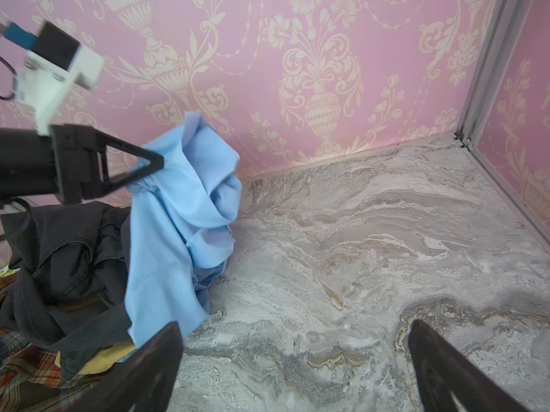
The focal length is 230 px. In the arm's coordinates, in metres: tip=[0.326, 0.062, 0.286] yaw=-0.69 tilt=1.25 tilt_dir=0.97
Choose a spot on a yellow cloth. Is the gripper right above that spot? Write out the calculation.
Yellow cloth: at (113, 353)
Spot straight below the gripper: (345, 407)
Offset right in the picture ≈ -0.336 m
Offset up in the picture ≈ 0.063 m
Picture right, in the arm's axes = (cos(yaw), sin(yaw)) = (cos(-0.69), sin(-0.69)) = (0.771, -0.637)
Picture up, in the arm's axes = (-sin(yaw), cos(yaw)) = (0.637, 0.771)
Move = offset right · picture right + offset up · picture up = -0.336 · (0.771, -0.637) + 0.063 · (0.637, 0.771) = (-0.219, 0.263) m
New position = tip + move = (0.326, 0.062) + (-0.219, 0.263) = (0.107, 0.325) m
Distance to move = √((-0.219)² + 0.263²) = 0.342 m
Lined up (within 0.02 m)? 0.342 ≥ 0.02, so no
